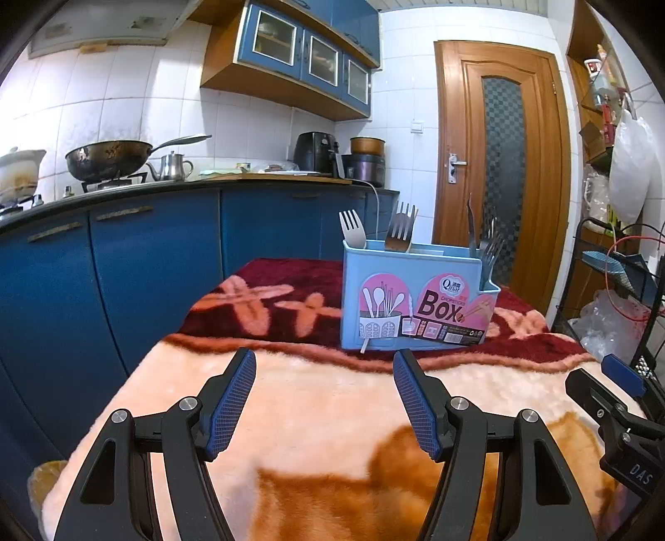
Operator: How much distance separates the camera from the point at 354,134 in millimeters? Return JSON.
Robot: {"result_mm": 1619}
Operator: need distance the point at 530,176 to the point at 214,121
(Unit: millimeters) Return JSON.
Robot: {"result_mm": 1707}
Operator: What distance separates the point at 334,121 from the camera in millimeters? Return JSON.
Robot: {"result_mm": 1645}
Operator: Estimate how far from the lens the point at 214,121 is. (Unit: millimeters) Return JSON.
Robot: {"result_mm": 981}
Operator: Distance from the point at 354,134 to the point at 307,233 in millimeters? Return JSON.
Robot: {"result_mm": 1107}
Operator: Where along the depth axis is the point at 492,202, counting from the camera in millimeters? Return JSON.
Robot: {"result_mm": 1189}
